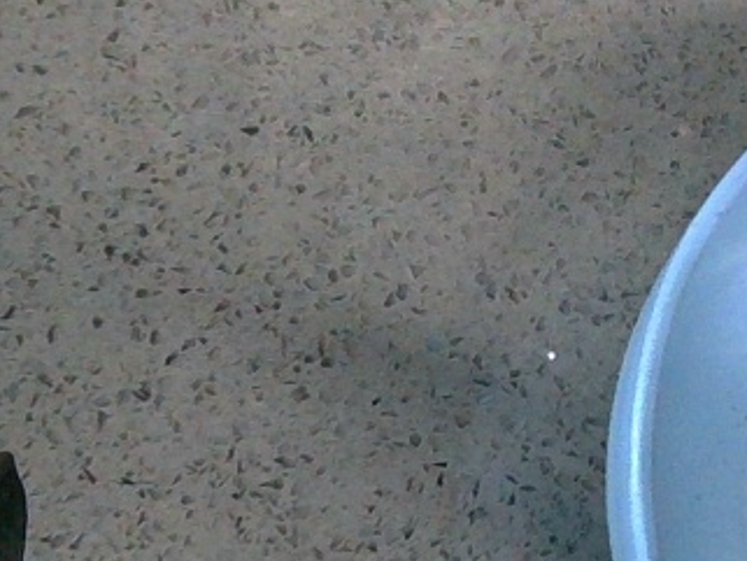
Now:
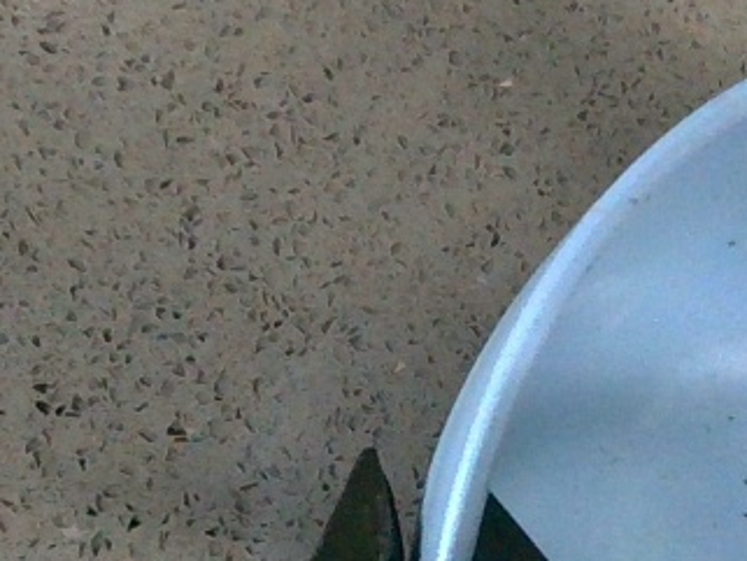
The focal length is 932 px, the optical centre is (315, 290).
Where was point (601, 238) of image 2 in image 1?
moved
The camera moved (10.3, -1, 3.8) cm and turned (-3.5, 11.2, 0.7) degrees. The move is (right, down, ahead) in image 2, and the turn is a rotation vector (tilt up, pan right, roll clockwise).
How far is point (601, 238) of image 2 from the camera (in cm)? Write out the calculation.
Same point in image 1: it moved, so can't triangulate
Depth: about 8.2 cm
